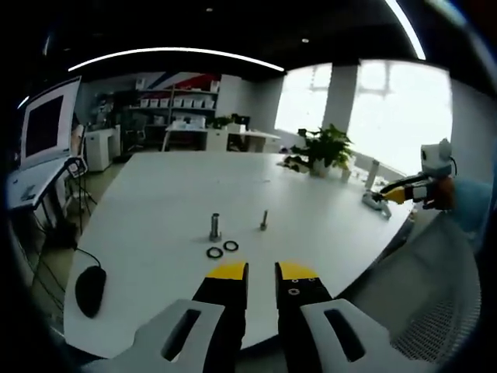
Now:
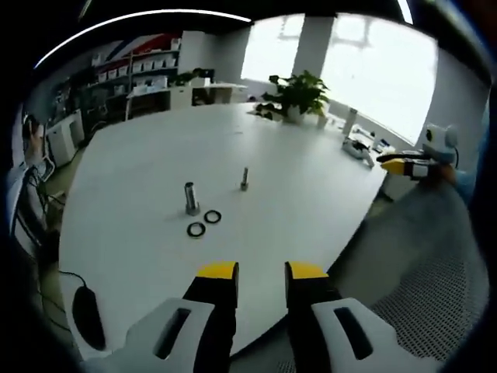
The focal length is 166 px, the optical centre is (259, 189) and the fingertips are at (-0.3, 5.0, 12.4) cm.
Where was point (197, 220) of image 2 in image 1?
[217, 246]
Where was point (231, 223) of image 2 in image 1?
[246, 253]
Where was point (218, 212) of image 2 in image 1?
[236, 243]
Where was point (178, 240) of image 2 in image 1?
[196, 259]
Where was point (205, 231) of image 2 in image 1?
[222, 256]
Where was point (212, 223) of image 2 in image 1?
[230, 250]
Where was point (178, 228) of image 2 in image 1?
[199, 250]
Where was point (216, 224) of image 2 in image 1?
[233, 252]
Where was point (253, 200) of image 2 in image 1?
[272, 239]
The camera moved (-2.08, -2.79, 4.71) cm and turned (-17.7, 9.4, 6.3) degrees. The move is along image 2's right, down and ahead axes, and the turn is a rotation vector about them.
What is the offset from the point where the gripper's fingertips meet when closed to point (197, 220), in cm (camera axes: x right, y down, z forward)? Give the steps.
Same point in image 1: (217, 246)
Lens distortion: too large to triangulate
Estimated depth ≈ 30.0 cm
Right of the camera ≈ -12.1 cm
Down from the camera ≈ 5.9 cm
From the fingertips = (right, down, depth) − fingertips = (-12.1, 5.9, 30.0) − (-0.3, 5.0, 12.4) = (-11.8, 0.9, 17.6) cm
Would closing now pinch that exact spot? no
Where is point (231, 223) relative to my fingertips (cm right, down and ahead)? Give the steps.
Same point in image 1: (246, 253)
Lens distortion: too large to triangulate
Estimated depth ≈ 31.1 cm
Right of the camera ≈ -5.5 cm
Down from the camera ≈ 6.5 cm
From the fingertips = (right, down, depth) − fingertips = (-5.5, 6.5, 31.1) − (-0.3, 5.0, 12.4) = (-5.2, 1.5, 18.7) cm
Would closing now pinch that exact spot? no
